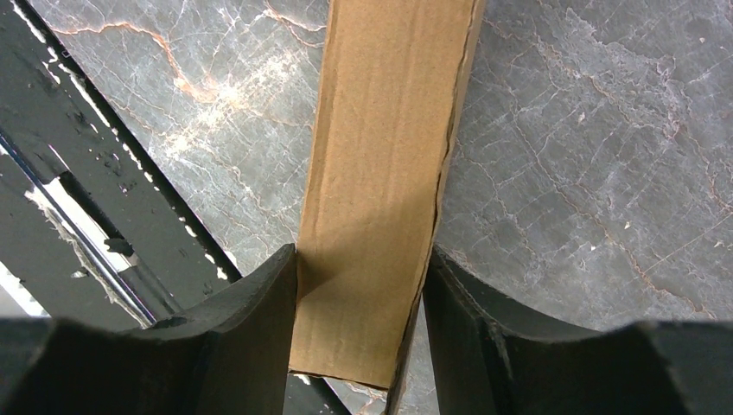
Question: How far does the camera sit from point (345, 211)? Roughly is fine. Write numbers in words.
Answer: thirteen centimetres

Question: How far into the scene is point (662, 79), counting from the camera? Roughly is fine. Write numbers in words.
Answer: twenty-one centimetres

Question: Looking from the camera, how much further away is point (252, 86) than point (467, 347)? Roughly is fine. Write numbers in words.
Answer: fourteen centimetres

